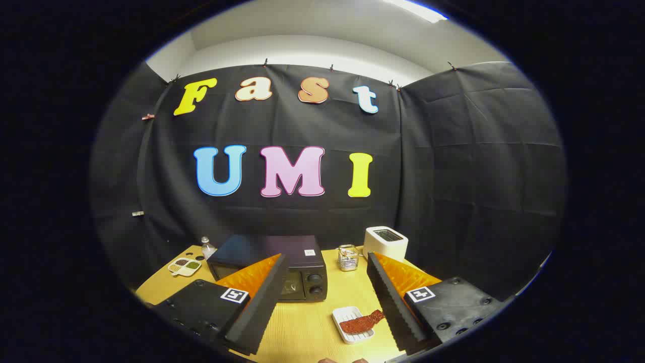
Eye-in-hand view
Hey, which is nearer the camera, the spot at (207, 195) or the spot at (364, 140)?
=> That's the spot at (207, 195).
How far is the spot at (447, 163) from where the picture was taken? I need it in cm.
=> 80 cm from the camera.
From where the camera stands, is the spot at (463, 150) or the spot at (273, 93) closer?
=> the spot at (463, 150)
